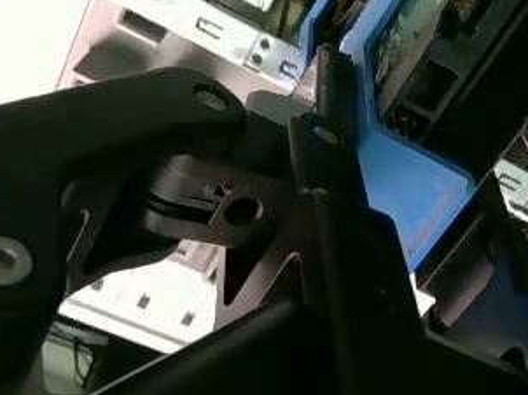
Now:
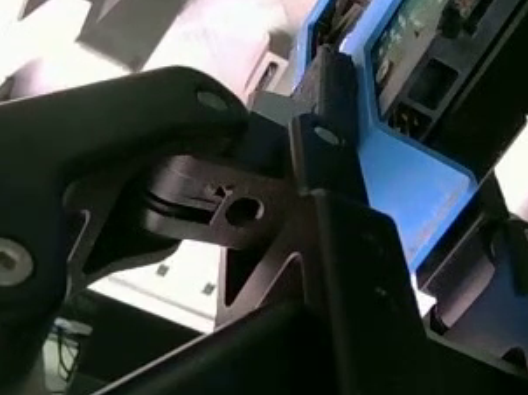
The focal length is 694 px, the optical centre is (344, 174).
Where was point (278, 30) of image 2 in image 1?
hidden
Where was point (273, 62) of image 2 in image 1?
hidden
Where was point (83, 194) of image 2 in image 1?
on the gripper
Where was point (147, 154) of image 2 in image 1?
on the gripper
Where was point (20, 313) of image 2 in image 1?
on the gripper
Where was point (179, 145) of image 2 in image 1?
on the gripper
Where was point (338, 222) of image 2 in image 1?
on the gripper
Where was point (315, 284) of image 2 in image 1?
on the gripper
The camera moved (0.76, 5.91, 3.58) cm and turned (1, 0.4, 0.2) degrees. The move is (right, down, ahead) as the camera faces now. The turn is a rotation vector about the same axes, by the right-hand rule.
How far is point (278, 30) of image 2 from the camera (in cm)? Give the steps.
Same point in image 1: hidden, so can't triangulate
Depth by eye ≈ 44.1 cm
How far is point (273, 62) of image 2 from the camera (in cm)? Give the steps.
Same point in image 1: hidden, so can't triangulate
Depth by eye ≈ 43.0 cm
